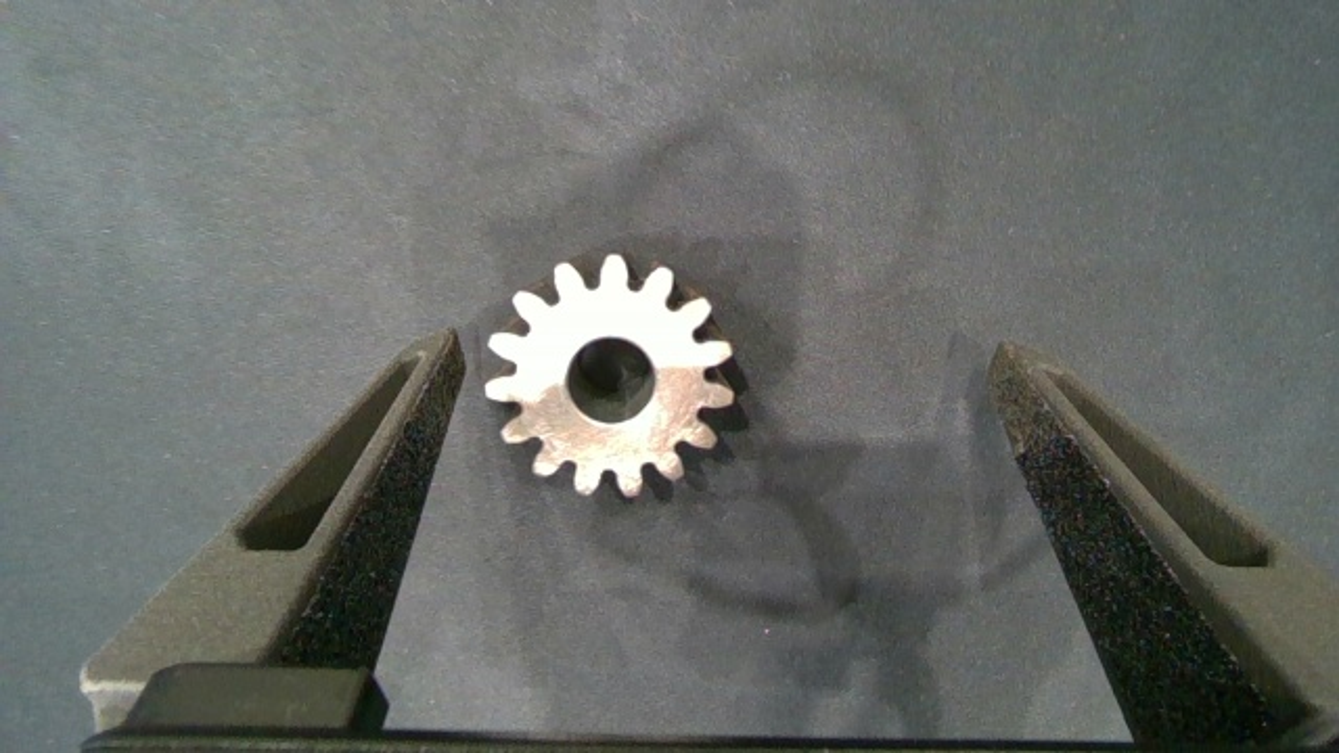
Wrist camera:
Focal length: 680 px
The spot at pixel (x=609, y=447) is 1.0 inches above the table.
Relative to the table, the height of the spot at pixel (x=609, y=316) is 1.0 inches.
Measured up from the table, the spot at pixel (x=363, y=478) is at 2.2 inches.
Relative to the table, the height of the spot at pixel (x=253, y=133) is 0.0 inches.
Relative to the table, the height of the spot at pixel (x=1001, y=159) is 0.0 inches.
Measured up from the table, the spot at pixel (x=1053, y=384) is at 1.5 inches.
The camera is 5.5 inches above the table.
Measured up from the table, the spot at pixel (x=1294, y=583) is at 3.0 inches.
